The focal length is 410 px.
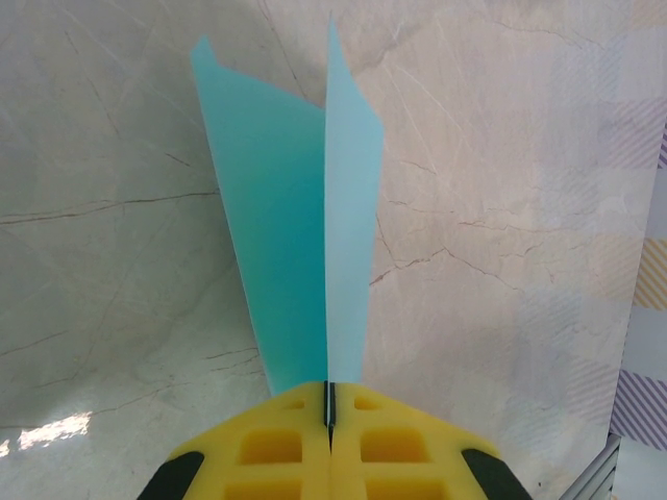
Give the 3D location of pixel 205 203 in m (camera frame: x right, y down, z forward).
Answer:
(-0.034, -0.013, 0.113)

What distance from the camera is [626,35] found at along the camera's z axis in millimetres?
318

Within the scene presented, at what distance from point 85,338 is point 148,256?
2.4cm

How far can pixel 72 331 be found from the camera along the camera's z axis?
96mm

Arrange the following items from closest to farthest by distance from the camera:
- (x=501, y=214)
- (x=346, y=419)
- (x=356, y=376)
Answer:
(x=346, y=419), (x=356, y=376), (x=501, y=214)

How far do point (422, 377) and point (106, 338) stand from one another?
0.479ft

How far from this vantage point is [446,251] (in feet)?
0.642

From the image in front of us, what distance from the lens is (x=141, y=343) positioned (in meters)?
0.107

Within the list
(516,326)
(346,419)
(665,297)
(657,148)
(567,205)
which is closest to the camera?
(346,419)

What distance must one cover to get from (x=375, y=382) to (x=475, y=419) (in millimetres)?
107

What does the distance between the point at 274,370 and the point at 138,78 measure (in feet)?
0.304

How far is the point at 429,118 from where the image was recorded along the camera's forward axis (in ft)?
0.563

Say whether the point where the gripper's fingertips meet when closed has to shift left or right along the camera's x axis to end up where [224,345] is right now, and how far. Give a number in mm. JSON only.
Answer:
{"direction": "left", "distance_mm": 32}

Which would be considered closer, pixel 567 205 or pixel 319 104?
pixel 319 104

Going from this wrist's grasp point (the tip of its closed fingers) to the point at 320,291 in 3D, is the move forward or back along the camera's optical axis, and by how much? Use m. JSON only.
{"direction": "forward", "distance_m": 0.042}

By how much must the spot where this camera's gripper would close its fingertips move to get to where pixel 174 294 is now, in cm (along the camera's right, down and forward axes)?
(-4.2, -2.4, 1.8)

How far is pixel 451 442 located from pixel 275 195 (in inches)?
3.12

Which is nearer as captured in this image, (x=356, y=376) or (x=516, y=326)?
(x=356, y=376)

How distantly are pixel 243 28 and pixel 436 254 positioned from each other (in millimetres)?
124

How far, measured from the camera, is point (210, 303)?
0.387 ft

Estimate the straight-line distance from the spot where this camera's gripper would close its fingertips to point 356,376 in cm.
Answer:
7.4

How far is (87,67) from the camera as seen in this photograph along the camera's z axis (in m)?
0.090

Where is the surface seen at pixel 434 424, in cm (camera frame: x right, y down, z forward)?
(1.8, 3.0, 7.0)

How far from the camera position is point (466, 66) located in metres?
0.184

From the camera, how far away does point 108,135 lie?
9.4 centimetres

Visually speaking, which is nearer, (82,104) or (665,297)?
(82,104)

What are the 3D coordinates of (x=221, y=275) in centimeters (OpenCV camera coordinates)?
(-3.1, 0.7, 11.9)
